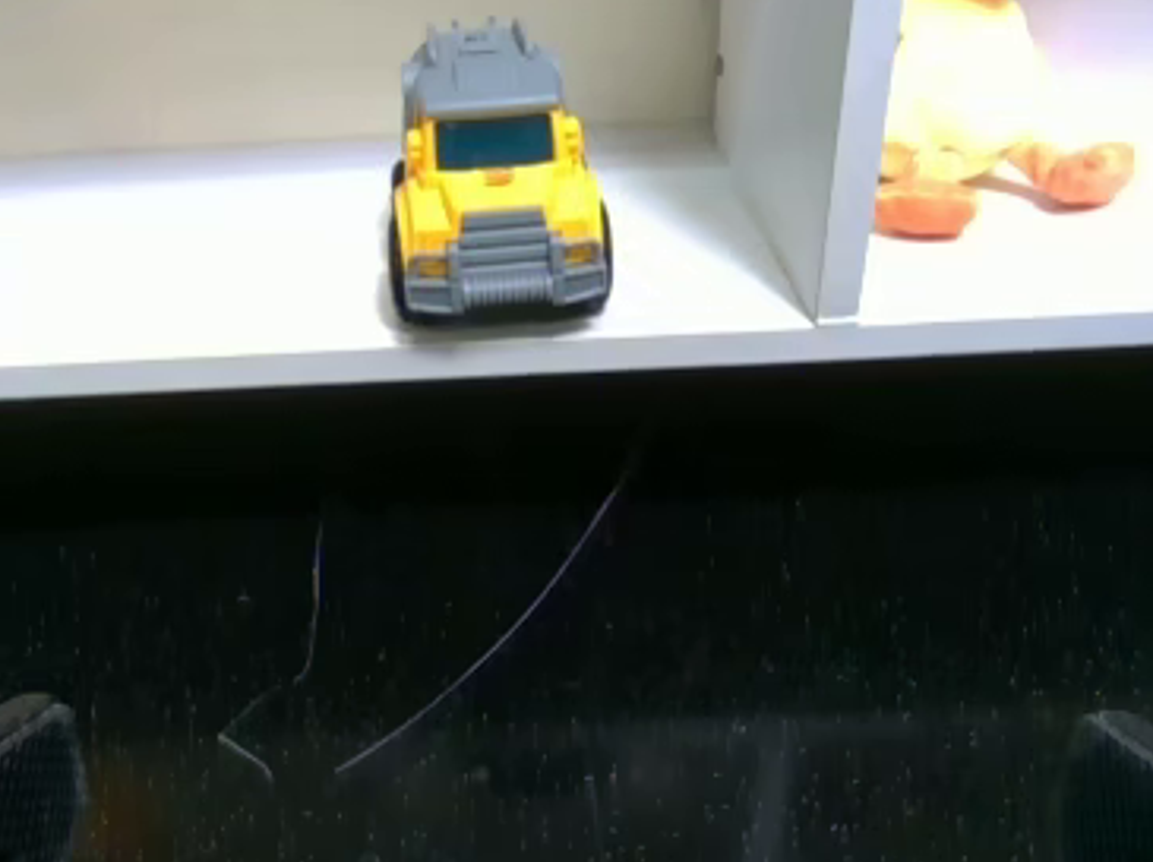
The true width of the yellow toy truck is 5.4 centimetres.
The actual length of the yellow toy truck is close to 8.4 centimetres.
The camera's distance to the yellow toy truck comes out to 27.1 centimetres.
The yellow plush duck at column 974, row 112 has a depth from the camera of 34.5 centimetres.
